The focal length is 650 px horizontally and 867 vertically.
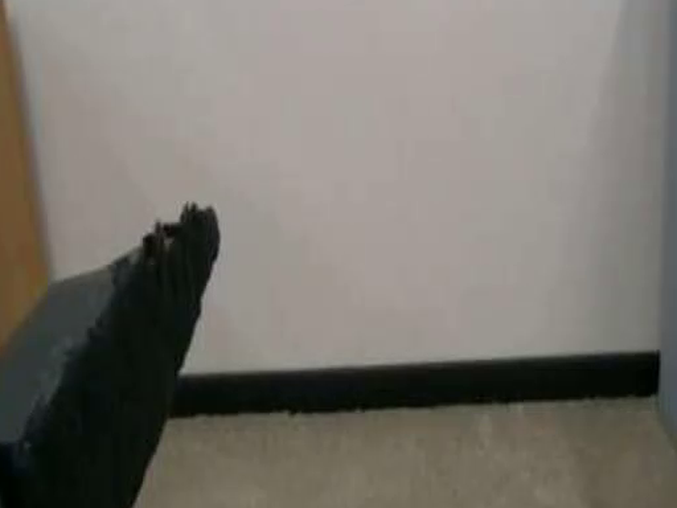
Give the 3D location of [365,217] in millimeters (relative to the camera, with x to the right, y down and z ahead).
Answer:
(39, -37, 859)

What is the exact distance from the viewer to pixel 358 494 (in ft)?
2.483

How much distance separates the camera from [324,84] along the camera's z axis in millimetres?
831

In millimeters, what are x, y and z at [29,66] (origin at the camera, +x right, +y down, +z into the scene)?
(-389, -181, 879)

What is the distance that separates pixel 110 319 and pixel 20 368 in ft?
0.037

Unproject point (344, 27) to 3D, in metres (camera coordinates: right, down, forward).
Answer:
(0.010, -0.215, 0.813)

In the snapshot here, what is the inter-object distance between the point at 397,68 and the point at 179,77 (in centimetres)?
28.0

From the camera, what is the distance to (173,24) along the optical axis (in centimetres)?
84.3

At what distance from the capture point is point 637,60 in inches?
30.17

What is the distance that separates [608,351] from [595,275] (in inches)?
3.36

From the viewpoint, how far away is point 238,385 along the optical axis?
92.0cm

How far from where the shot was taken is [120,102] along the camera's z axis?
872mm

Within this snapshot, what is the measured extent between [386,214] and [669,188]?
0.363 metres

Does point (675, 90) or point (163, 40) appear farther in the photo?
point (163, 40)

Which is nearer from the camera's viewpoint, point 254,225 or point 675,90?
point 675,90

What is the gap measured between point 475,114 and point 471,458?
32.7 cm

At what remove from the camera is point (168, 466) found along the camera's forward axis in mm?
849

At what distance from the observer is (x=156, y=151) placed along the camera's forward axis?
2.883ft

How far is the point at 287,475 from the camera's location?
80.1 centimetres

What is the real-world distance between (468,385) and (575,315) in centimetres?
16.4
